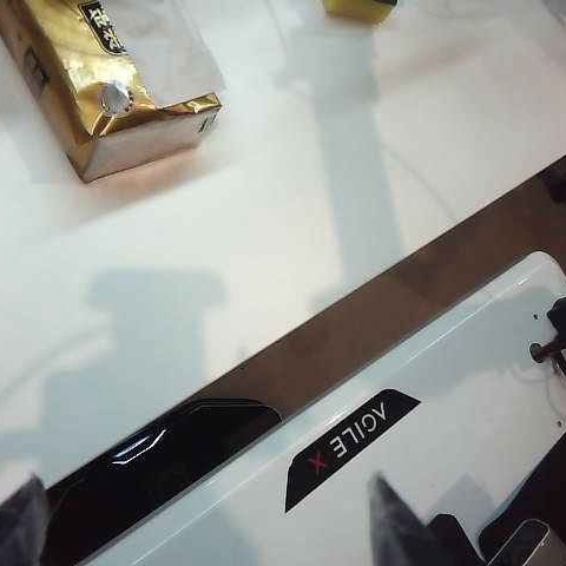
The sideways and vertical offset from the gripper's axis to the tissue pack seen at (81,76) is 10.4 centimetres to the left and 3.1 centimetres up.
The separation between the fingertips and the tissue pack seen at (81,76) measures 30.9 centimetres.
